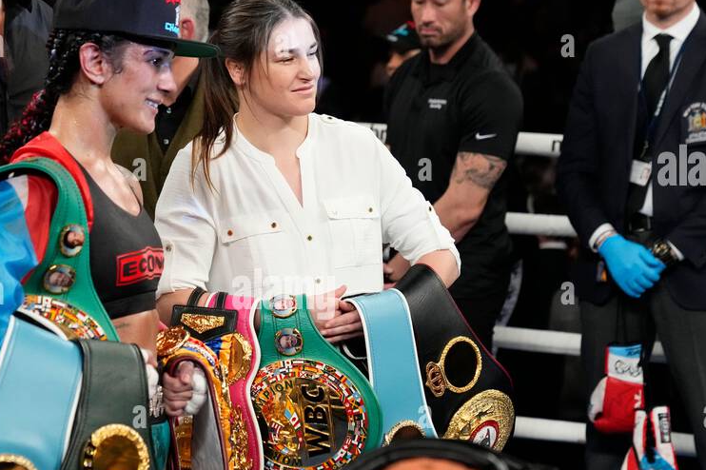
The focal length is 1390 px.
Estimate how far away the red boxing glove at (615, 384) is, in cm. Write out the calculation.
Opposite edges: (616, 345), (615, 434)
Actual size ≈ 25.0 cm
Size in pixels = √((616 - 615)² + (434 - 345)²) = 89 px
Depth = focal length × actual size / size in pixels = 1390 × 25.0 / 89 = 390.4 cm
